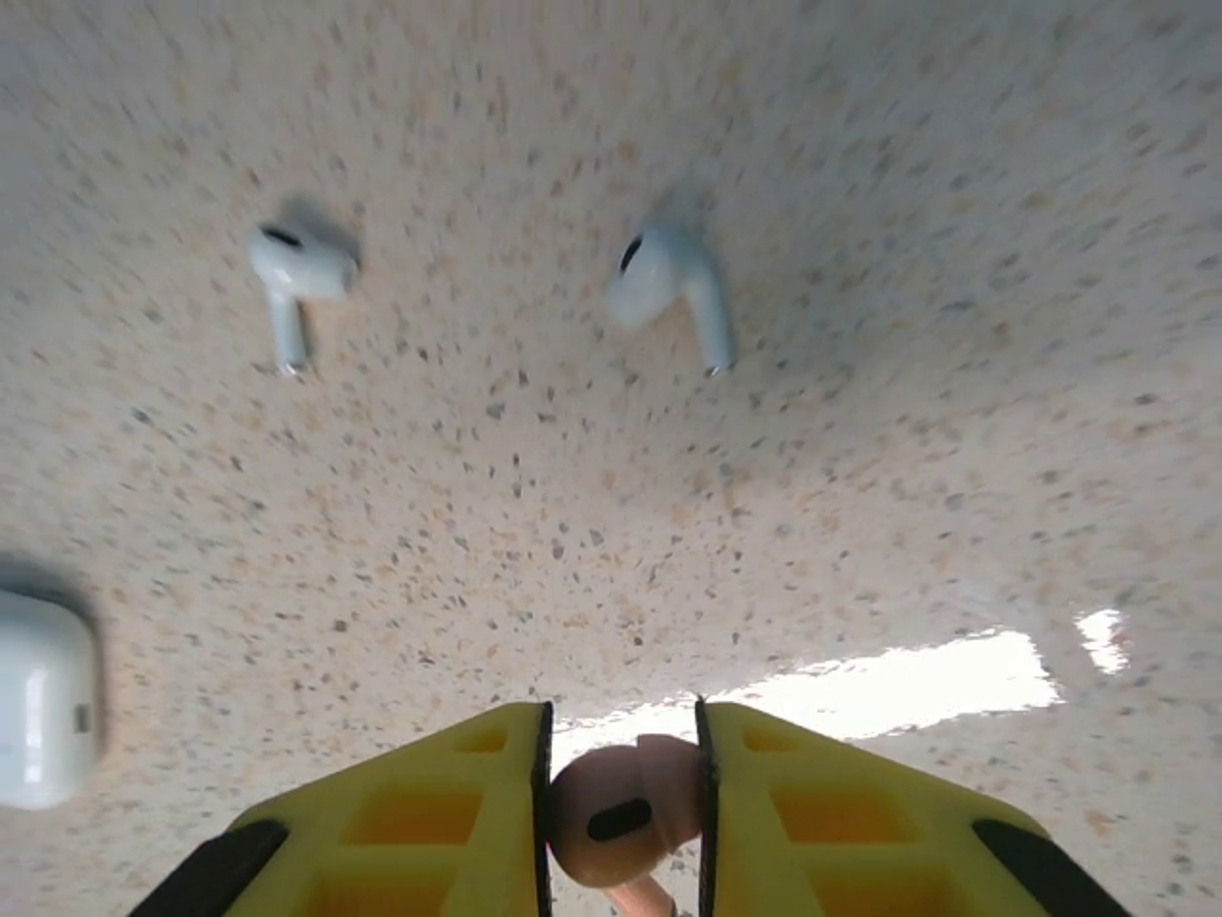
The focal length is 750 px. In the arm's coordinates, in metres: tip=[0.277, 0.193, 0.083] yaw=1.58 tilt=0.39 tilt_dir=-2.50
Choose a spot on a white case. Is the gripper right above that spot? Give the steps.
White case: at (41, 721)
Spot straight below the gripper: (624, 744)
Error right in the picture ≈ -0.171 m
Error up in the picture ≈ -0.045 m, ignoring height (the point only appears above the landing spot because of the viewpoint)
Picture right, in the arm's axes = (cos(yaw), sin(yaw)) = (cos(1.58), sin(1.58)) = (-0.009, 1.000)
Picture up, in the arm's axes = (-sin(yaw), cos(yaw)) = (-1.000, -0.009)
Move = error right × picture right + error up × picture up = -0.171 × (-0.009, 1.000) + (-0.045) × (-1.000, -0.009) = (0.047, -0.171) m
Target = tip + move = (0.277, 0.193) + (0.047, -0.171) = (0.324, 0.022) m
Distance to move = √(0.047² + (-0.171)²) = 0.177 m
Lined up (within 0.02 m)? 0.177 ≥ 0.02, so no
